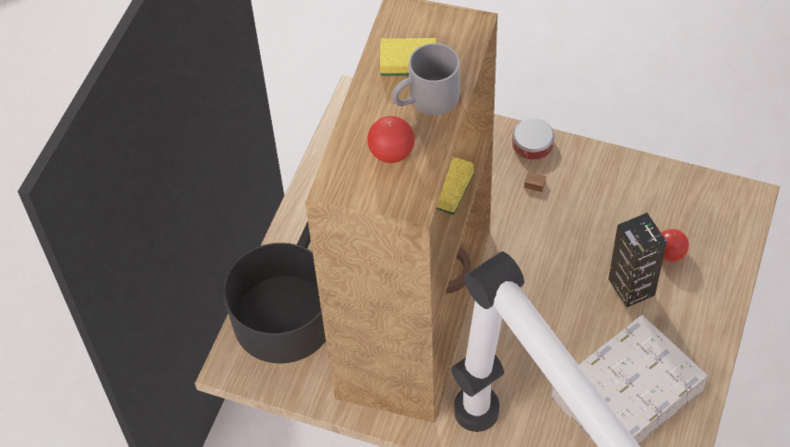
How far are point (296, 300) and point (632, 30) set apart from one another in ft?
5.92

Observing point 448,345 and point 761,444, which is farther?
point 761,444

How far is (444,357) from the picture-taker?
2.72m

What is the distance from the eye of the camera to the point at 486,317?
228.5 centimetres

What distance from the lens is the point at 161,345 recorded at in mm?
3064

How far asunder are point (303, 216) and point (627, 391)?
29.33 inches

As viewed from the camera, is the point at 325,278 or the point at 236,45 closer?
the point at 325,278

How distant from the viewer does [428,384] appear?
99.67 inches

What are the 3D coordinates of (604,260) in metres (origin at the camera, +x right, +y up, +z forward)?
(0.407, -0.072, 2.834)

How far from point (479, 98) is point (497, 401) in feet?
1.81

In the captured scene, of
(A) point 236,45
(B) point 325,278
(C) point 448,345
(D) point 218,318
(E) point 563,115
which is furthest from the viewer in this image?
(E) point 563,115

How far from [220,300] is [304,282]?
583 mm

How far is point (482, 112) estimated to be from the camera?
100.93 inches

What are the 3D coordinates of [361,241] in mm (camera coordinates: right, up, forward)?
(-50, -27, 2202)

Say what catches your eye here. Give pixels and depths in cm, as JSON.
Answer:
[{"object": "can", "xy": [533, 139], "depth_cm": 296.0}, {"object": "mug", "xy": [431, 80], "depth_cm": 227.2}]

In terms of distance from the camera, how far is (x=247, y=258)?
2.74 m

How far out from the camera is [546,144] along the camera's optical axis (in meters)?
2.95

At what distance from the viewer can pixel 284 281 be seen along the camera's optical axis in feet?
9.28
